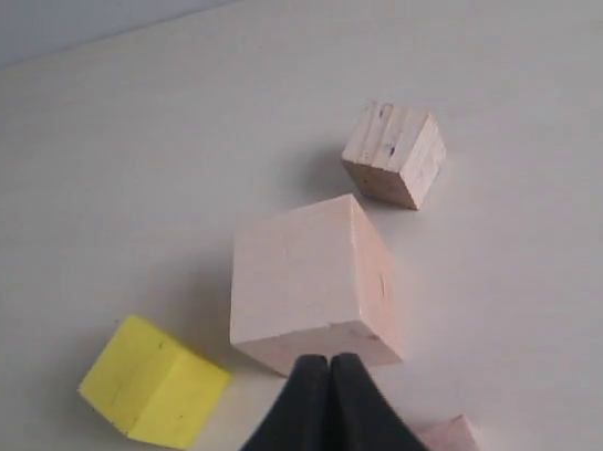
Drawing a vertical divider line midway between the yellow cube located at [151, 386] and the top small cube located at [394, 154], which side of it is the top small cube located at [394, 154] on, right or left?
right

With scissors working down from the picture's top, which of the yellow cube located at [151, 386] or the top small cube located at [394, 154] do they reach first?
the top small cube

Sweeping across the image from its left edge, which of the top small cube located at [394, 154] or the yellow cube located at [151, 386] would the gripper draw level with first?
the yellow cube

